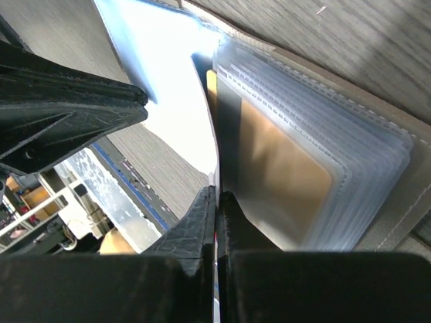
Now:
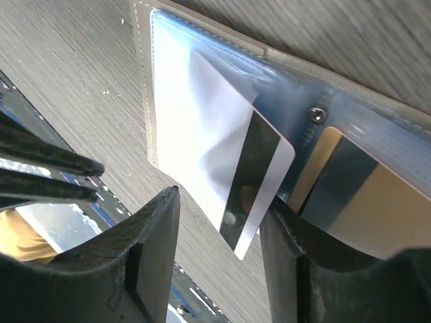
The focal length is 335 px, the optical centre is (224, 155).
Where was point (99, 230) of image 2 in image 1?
[158, 233]
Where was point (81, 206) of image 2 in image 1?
[142, 210]
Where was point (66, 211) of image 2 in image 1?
[137, 219]
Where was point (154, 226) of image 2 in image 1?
on the gripper
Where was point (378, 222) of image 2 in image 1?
[248, 140]
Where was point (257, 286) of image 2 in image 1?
hidden
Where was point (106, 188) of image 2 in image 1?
[148, 187]
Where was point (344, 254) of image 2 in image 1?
on the gripper
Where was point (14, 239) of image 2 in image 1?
hidden
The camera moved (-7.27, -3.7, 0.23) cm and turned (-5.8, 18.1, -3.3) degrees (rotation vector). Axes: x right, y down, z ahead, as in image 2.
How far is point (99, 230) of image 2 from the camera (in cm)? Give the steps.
Match in image 1: (158, 233)
Lens distortion: small
Without the rotation = (158, 233) rotated by (5.8, -18.1, 3.3) degrees = (35, 198)
Parallax in x = 35 − 99 = -64 px
Pixels from centre = 35 − 224 = -189 px
Depth = (focal length × move right − pixels from centre × move ahead) / parallax = (335 × (-7.27) − (-189) × 0.23) / (-64) = (-2435.45 − (-43.47)) / (-64) = -2391.98 / (-64) = 37.4 cm
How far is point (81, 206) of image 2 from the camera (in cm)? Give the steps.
Match in image 1: (142, 210)
Lens distortion: small
Without the rotation = (142, 210) rotated by (5.8, -18.1, 3.3) degrees = (15, 172)
Parallax in x = 15 − 81 = -66 px
Pixels from centre = 15 − 224 = -209 px
Depth = (focal length × move right − pixels from centre × move ahead) / parallax = (335 × (-7.27) − (-209) × 0.23) / (-66) = (-2435.45 − (-48.07)) / (-66) = -2387.38 / (-66) = 36.2 cm
